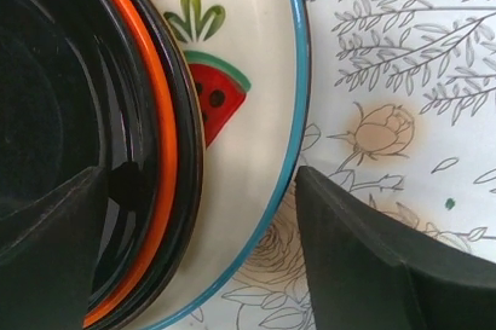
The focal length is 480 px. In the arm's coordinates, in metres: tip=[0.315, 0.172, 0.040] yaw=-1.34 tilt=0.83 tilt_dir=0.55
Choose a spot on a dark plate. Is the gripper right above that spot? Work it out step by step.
Dark plate: at (178, 232)
Going straight down, the gripper lands at: (200, 178)
Offset right in the picture ≈ -0.005 m
Offset up in the picture ≈ -0.016 m
Picture right, in the arm's axes = (cos(yaw), sin(yaw)) = (cos(-1.34), sin(-1.34)) = (0.229, -0.973)
Picture up, in the arm's axes = (-sin(yaw), cos(yaw)) = (0.973, 0.229)
Move = offset right * picture right + offset up * picture up = -0.005 * (0.229, -0.973) + (-0.016) * (0.973, 0.229) = (-0.017, 0.001) m
New position = tip + move = (0.315, 0.172) + (-0.017, 0.001) = (0.298, 0.173) m
Distance to move = sqrt((-0.017)^2 + 0.001^2) = 0.017 m
Lined up (within 0.02 m)? 0.017 < 0.02, so yes
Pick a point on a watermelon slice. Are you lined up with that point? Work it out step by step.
Watermelon slice: at (221, 85)
Going straight down, the gripper lands at: (200, 178)
Offset right in the picture ≈ 0.005 m
Offset up in the picture ≈ 0.030 m
Picture right, in the arm's axes = (cos(yaw), sin(yaw)) = (cos(-1.34), sin(-1.34)) = (0.229, -0.973)
Picture up, in the arm's axes = (-sin(yaw), cos(yaw)) = (0.973, 0.229)
Move = offset right * picture right + offset up * picture up = 0.005 * (0.229, -0.973) + 0.030 * (0.973, 0.229) = (0.030, 0.002) m
New position = tip + move = (0.315, 0.172) + (0.030, 0.002) = (0.345, 0.174) m
Distance to move = sqrt(0.030^2 + 0.002^2) = 0.030 m
Lined up (within 0.02 m)? 0.030 >= 0.02, so no
